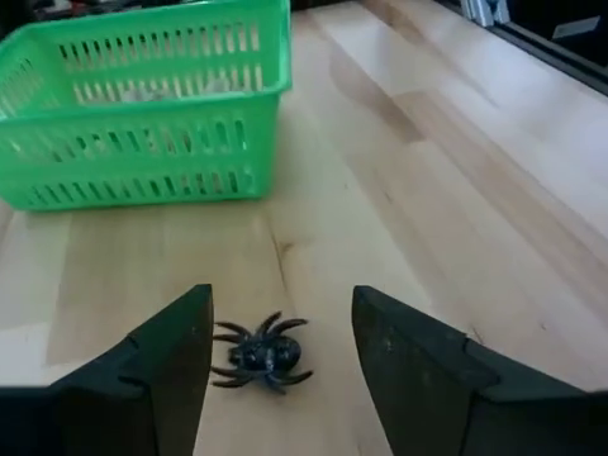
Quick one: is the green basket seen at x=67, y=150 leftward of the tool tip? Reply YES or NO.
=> YES
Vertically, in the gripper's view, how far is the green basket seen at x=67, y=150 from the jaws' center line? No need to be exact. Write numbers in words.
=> Up by three centimetres
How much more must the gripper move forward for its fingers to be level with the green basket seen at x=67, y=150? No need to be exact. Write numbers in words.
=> Seven centimetres
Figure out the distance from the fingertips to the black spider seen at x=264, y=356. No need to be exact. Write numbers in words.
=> Three centimetres
